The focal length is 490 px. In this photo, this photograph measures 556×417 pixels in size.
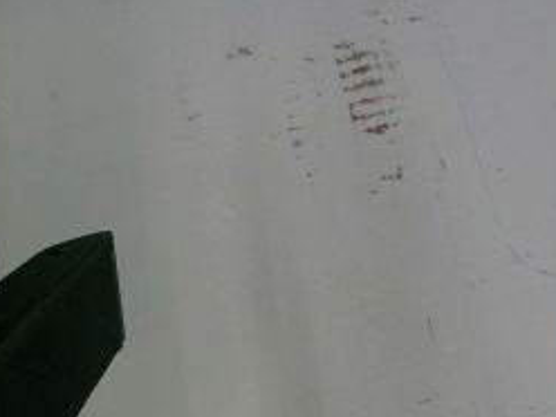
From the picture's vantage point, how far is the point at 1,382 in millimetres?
61

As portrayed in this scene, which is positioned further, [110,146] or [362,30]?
[362,30]

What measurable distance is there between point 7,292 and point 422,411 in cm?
24.9

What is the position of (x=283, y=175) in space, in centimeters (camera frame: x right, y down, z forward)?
(0.4, -2.0, 30.5)

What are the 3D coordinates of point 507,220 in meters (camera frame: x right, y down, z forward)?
(0.147, 0.008, 0.303)

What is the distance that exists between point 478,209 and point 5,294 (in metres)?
0.286

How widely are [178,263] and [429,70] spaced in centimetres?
21.2

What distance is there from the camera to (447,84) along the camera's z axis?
1.087 ft

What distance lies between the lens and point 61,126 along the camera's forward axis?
0.308 metres

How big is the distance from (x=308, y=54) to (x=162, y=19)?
101mm

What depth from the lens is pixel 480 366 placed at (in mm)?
274

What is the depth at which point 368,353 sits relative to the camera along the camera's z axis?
0.274m

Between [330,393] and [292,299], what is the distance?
0.056 metres

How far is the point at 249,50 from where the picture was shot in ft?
1.086

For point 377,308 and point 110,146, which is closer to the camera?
point 377,308

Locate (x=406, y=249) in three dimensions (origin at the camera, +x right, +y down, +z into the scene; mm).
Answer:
(79, 25, 294)

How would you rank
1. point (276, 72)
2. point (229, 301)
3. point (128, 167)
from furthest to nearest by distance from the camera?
point (276, 72)
point (128, 167)
point (229, 301)

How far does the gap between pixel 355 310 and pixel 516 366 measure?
10.1cm

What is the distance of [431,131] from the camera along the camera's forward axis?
0.319m

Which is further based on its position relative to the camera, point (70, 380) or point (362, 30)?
point (362, 30)

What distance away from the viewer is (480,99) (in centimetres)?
32.9

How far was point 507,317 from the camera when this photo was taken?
0.932ft

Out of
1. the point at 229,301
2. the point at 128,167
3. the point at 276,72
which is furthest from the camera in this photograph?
the point at 276,72
